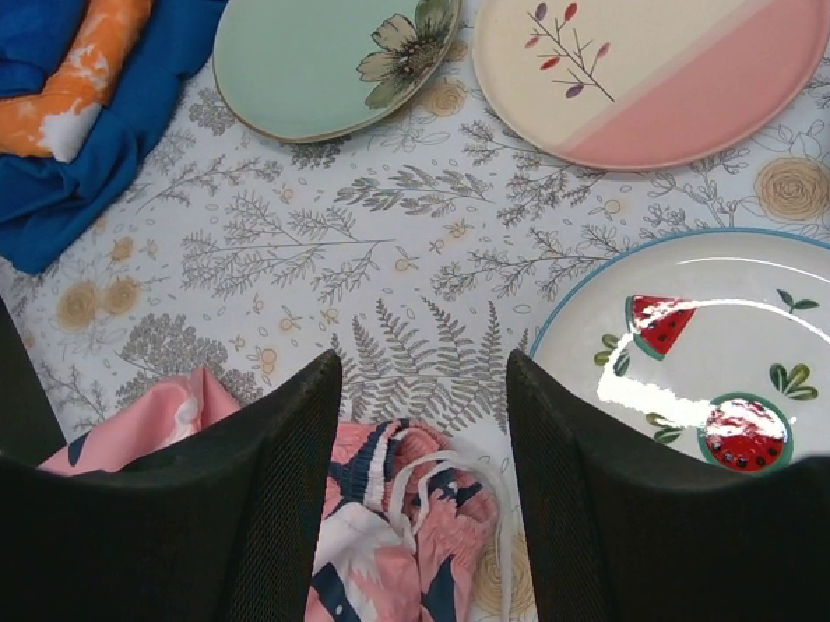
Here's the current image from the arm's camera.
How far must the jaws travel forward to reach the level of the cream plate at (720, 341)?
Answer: 7.7 cm
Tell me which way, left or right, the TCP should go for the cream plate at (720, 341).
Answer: right
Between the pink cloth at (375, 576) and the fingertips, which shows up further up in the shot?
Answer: the fingertips
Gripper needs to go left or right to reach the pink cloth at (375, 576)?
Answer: left
